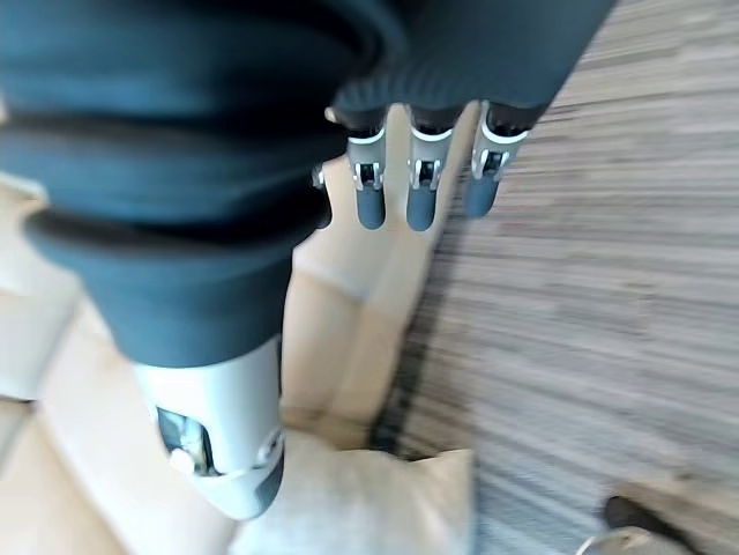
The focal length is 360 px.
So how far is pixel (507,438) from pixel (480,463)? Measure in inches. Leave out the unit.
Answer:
2.5
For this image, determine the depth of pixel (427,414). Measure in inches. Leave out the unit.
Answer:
28.3
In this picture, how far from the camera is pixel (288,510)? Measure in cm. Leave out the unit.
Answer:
39.3
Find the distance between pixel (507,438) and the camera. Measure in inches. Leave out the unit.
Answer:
24.8
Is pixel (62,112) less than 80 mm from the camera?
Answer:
yep
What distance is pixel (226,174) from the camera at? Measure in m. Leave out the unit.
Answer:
0.042
